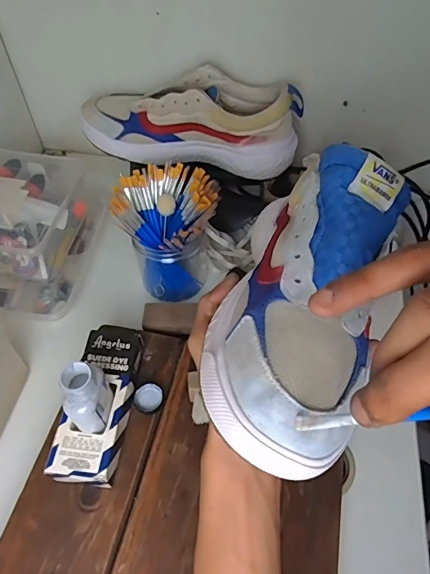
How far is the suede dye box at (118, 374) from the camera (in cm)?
39.5
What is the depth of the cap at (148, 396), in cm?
42.6
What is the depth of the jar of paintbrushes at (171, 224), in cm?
51.9
